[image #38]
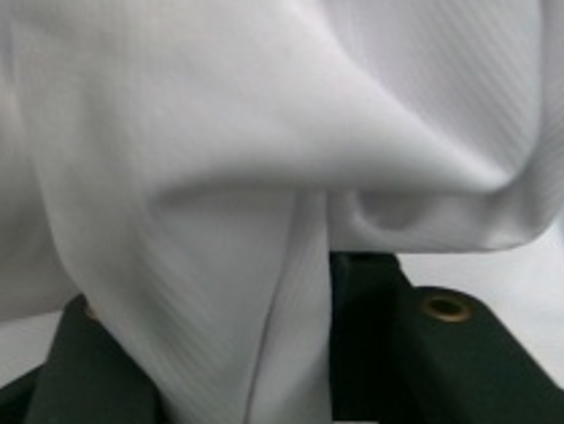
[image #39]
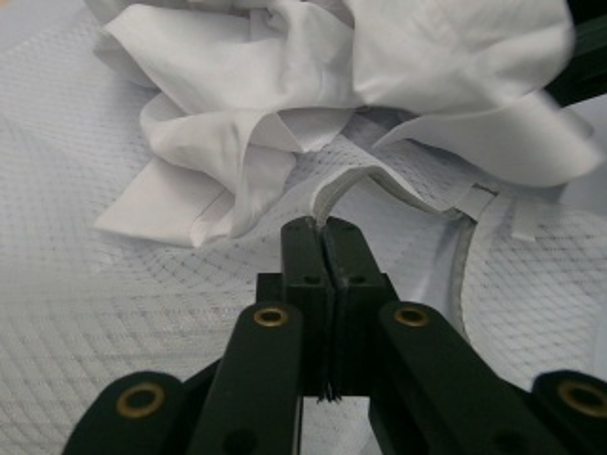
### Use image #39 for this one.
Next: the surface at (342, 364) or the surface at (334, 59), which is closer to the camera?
the surface at (342, 364)

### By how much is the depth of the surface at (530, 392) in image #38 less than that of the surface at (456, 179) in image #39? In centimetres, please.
17.2 cm

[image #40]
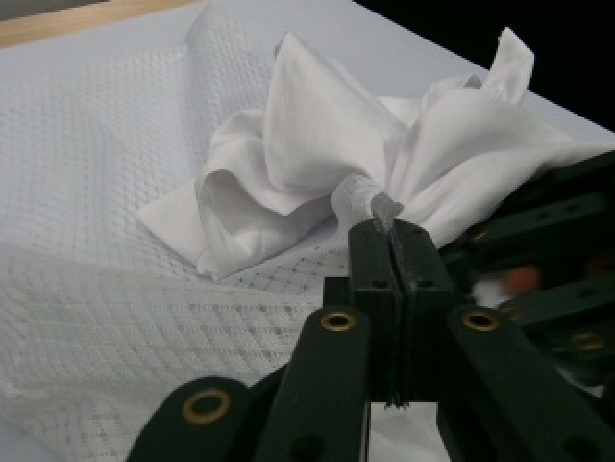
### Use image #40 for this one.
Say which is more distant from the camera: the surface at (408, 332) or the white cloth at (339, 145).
the white cloth at (339, 145)

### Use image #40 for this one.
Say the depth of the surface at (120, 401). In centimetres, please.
about 16.2 cm

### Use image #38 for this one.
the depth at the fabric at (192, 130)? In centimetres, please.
about 5.4 cm

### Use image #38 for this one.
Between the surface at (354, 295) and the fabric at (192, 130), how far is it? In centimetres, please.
about 3.2 cm

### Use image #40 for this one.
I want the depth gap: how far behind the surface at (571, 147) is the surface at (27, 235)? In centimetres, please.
about 7.4 cm

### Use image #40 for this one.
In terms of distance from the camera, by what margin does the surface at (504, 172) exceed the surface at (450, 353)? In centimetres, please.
about 8.3 cm

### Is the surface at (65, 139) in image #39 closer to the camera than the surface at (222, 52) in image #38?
nope

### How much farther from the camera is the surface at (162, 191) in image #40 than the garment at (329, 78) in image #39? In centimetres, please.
5.0 cm

